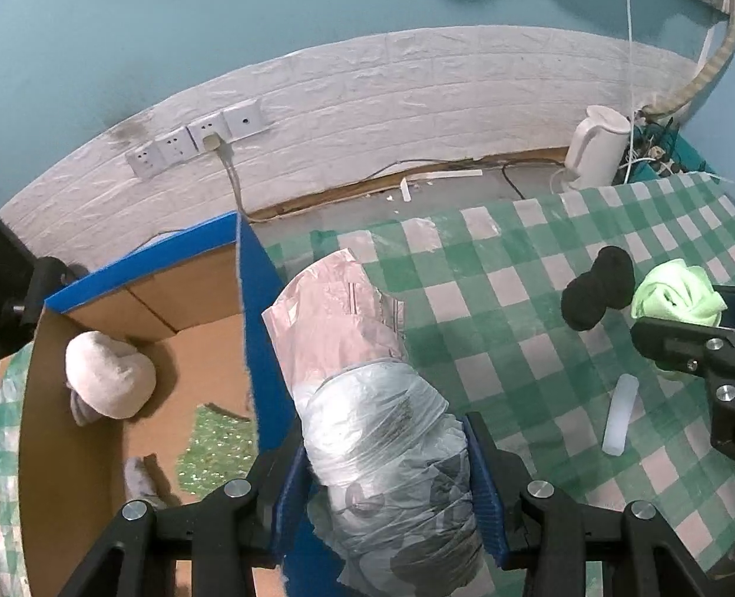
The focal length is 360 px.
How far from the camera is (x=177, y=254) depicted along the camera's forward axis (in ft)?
0.800

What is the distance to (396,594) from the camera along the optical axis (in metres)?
0.076

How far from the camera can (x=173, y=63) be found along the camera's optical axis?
53.5 centimetres

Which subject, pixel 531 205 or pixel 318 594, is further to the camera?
pixel 531 205

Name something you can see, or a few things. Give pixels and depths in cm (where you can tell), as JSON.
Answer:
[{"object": "white tube", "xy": [620, 415], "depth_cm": 22.6}, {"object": "bench", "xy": [536, 353], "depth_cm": 27.4}, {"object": "white plush", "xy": [109, 374], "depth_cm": 23.3}, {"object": "cardboard box", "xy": [254, 306]}]

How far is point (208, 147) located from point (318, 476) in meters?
0.820

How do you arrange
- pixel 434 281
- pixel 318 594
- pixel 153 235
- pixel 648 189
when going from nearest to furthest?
1. pixel 318 594
2. pixel 434 281
3. pixel 648 189
4. pixel 153 235

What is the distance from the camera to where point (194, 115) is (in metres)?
0.649

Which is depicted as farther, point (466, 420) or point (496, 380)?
point (496, 380)

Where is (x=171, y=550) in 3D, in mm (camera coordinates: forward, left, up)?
(59, 46, -56)

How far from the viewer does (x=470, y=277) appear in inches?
12.34

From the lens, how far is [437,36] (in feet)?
1.996

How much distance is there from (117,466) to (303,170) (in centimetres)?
76.1

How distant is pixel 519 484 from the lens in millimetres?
75

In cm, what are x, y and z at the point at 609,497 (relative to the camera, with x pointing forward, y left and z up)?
(19.8, -18.4, -14.9)

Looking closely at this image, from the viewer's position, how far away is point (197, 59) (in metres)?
0.548

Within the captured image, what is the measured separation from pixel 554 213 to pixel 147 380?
426mm

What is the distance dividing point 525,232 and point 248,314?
0.271 m
